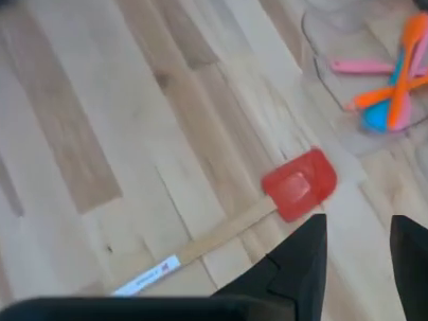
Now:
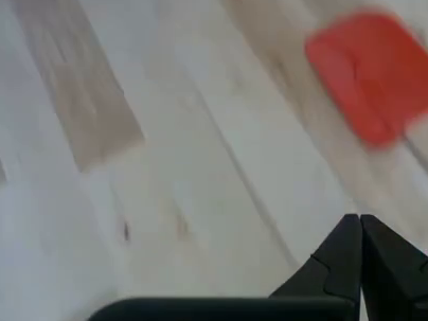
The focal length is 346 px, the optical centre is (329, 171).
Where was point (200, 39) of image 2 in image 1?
[161, 140]
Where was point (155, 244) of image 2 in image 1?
[127, 257]
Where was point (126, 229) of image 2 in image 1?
[109, 247]
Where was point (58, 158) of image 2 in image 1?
[63, 203]
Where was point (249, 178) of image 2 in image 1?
[185, 224]
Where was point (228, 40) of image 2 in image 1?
[178, 143]
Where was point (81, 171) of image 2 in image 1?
[79, 213]
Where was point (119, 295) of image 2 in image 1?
[103, 284]
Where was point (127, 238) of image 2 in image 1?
[110, 252]
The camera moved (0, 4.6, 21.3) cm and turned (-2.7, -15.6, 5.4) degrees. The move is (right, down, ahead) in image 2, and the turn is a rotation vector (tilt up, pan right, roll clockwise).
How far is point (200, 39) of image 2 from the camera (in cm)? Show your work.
Match in image 1: (161, 140)
Lens distortion: small
Without the rotation = (161, 140) rotated by (2.7, 15.6, -5.4) degrees = (263, 137)
Shift in y = 137 - 39 = 98 px
Pixels from centre = 137 - 171 = -34 px
Depth = (focal length * move down - pixels from centre * move ahead) / shift = (346 * 4.6 - (-34) * 21.3) / 98 = (1591.6 - (-724.2)) / 98 = 2315.8 / 98 = 23.6 cm
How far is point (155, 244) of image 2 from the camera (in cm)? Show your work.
Match in image 1: (127, 257)
Lens distortion: small
Without the rotation = (127, 257) rotated by (2.7, 15.6, -5.4) degrees = (247, 244)
Shift in x = 247 - 155 = 92 px
Pixels from centre = 247 - 329 = -82 px
Depth = (focal length * move right - pixels from centre * move ahead) / shift = (346 * 0 - (-82) * 21.3) / 92 = (0 - (-1746.6)) / 92 = 1746.6 / 92 = 19.0 cm
